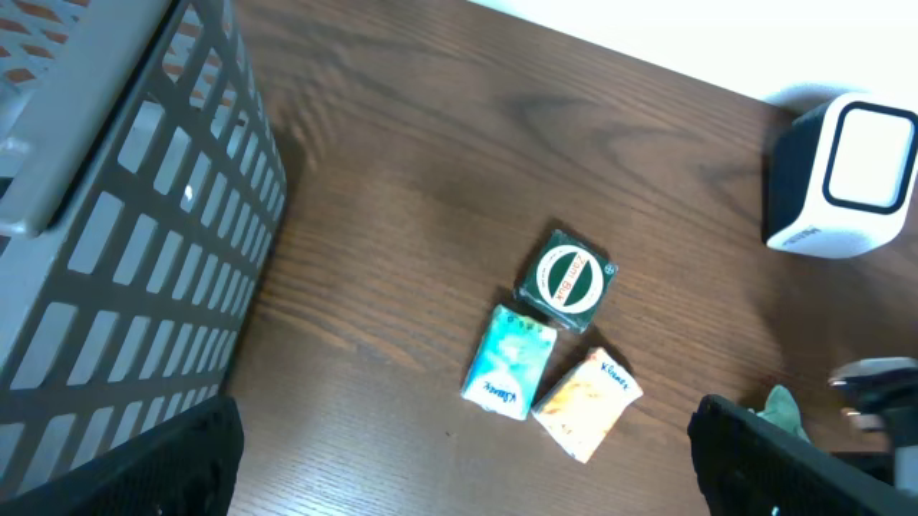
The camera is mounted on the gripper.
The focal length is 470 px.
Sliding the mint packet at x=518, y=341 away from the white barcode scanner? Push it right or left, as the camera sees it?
Left.

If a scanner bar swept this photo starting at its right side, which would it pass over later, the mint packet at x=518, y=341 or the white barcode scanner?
The mint packet.

